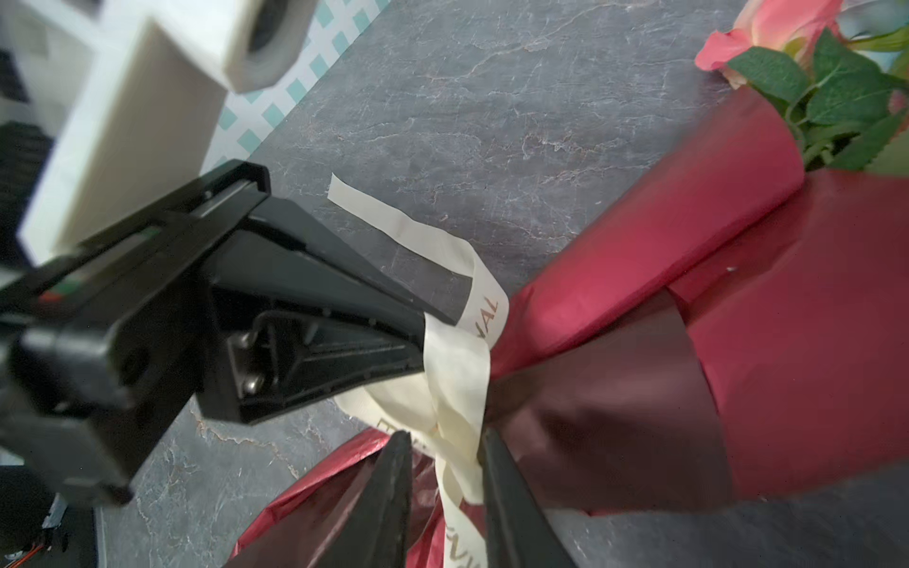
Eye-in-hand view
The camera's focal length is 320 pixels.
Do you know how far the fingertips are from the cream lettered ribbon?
2.7 cm.
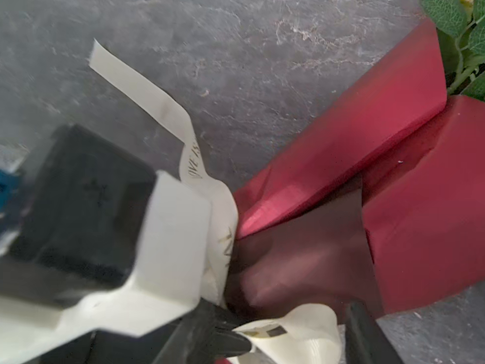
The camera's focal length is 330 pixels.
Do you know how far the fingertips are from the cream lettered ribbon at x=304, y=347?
7.5 cm.
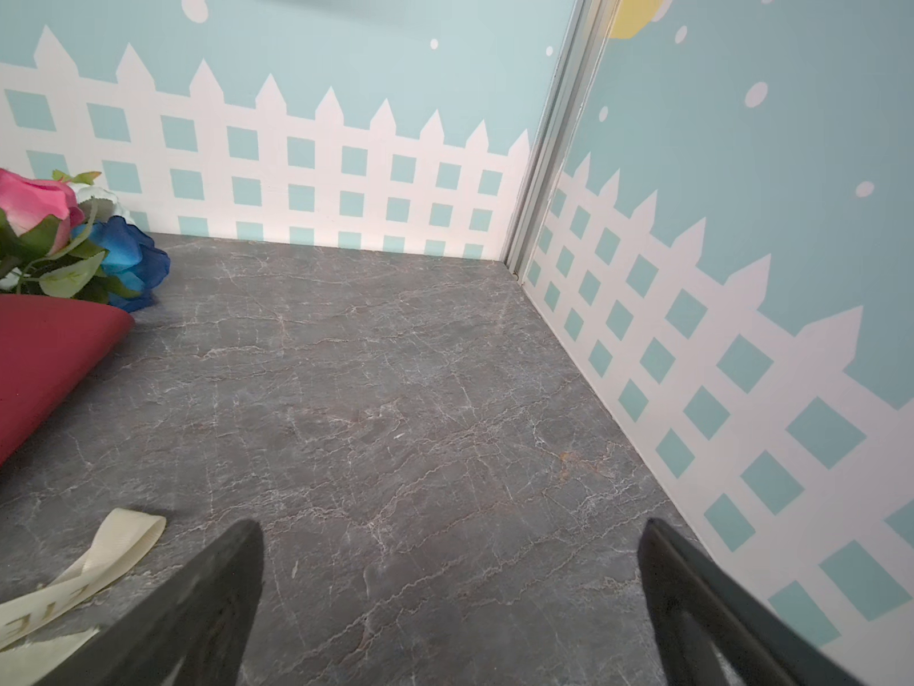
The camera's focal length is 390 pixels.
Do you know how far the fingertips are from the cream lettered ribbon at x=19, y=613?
19.8 cm.
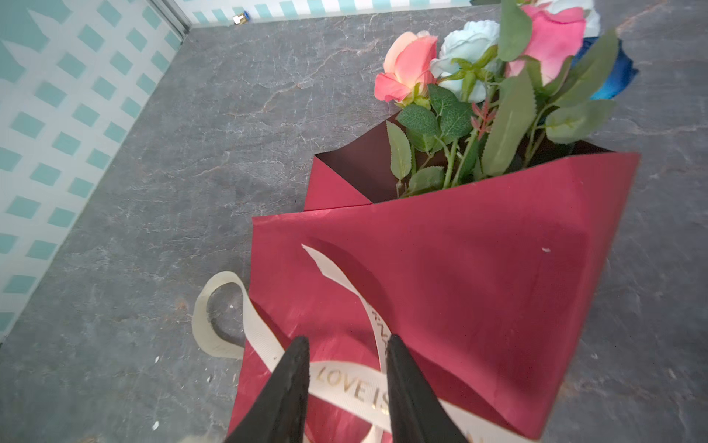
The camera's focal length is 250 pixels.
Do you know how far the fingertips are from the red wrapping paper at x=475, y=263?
11.0 cm.
